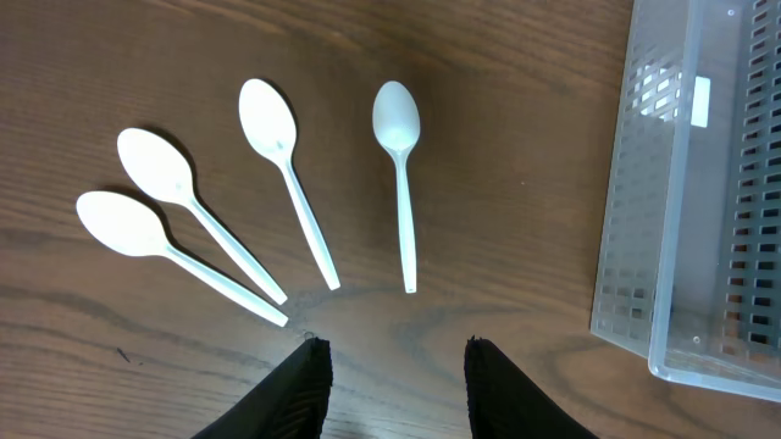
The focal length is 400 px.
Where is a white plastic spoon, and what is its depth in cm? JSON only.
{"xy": [155, 164], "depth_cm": 29.3}
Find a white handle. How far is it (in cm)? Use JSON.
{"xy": [234, 292], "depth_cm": 29.3}
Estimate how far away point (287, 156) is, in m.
0.30
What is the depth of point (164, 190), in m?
0.29
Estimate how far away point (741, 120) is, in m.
0.33
